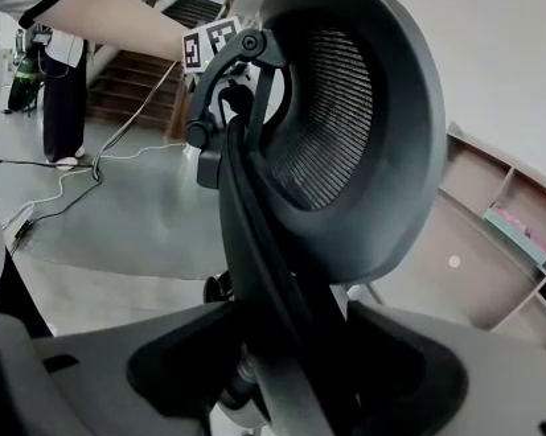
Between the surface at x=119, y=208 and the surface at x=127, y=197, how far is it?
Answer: Approx. 0.128 m.
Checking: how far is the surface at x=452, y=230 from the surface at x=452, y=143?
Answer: Approx. 0.392 m.
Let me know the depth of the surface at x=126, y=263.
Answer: Approx. 0.828 m.
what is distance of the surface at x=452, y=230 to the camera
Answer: Approx. 0.667 m.
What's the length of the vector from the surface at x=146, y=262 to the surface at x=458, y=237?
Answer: Approx. 1.399 m.
